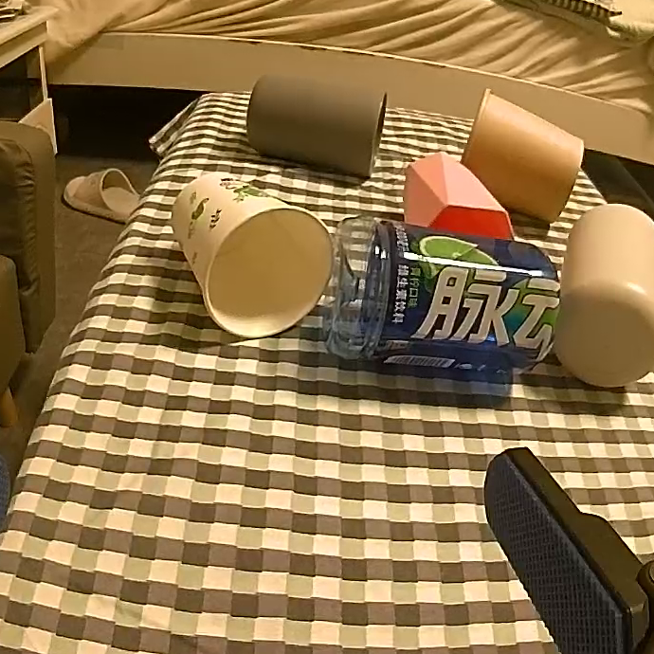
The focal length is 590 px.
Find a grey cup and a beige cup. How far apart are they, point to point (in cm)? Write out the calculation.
Grey cup: pixel (315, 125), depth: about 42.2 cm
Beige cup: pixel (613, 296), depth: about 25.2 cm
Offset across the image: about 18.2 cm
Depth offset = 42.2 - 25.2 = 17.0 cm
Straight-line distance = sqrt(offset across the image^2 + depth offset^2) = sqrt(18.2^2 + 17.0^2) = 24.9 cm
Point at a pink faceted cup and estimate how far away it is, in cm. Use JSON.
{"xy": [457, 196], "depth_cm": 31.3}
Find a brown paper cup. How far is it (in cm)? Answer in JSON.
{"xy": [523, 154], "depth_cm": 38.1}
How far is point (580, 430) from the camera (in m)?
0.257
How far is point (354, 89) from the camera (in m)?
0.423
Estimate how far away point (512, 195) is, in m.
0.401
